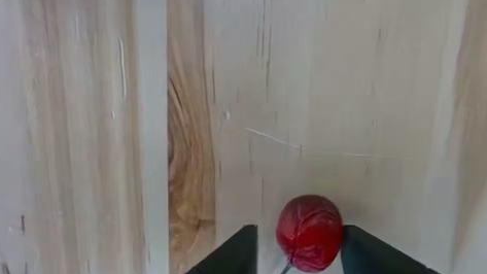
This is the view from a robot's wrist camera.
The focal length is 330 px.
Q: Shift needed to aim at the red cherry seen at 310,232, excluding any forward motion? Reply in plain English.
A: The offset is 0.0 centimetres to the right and 0.7 centimetres up.
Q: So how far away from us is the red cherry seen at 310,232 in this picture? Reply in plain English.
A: Close to 10.1 centimetres.
